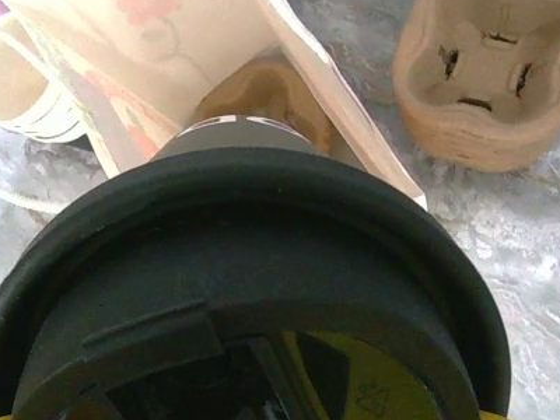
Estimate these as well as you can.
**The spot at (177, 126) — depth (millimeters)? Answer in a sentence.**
From the viewpoint of this photo, the spot at (177, 126) is 457 millimetres away.

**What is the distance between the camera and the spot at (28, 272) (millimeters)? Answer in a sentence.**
Relative to the camera, the spot at (28, 272) sits at a depth of 78 millimetres.

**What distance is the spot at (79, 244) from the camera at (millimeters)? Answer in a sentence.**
Along the camera's viewing axis, the spot at (79, 244) is 78 millimetres out.

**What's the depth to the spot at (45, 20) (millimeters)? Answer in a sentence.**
In camera coordinates, the spot at (45, 20) has a depth of 293 millimetres.

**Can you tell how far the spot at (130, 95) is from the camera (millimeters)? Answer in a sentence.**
Relative to the camera, the spot at (130, 95) sits at a depth of 379 millimetres.

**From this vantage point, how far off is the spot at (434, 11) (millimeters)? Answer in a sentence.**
Measured from the camera, the spot at (434, 11) is 357 millimetres away.

